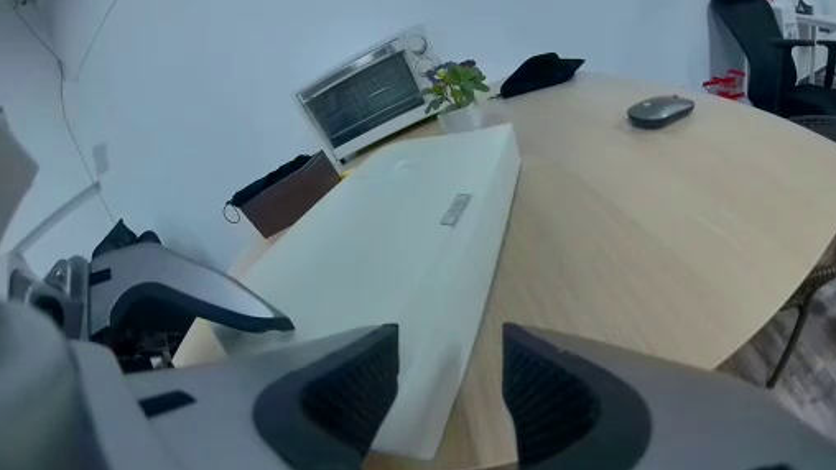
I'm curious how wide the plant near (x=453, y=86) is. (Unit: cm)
I'd put it at 9.8 cm.
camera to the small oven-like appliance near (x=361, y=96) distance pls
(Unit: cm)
Looks like 65.3 cm.
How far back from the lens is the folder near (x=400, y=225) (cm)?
About 17.2 cm from the camera.
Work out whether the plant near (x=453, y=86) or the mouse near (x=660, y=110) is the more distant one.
The plant is further away.
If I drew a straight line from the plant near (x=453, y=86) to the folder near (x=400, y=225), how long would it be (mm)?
Around 315 mm.
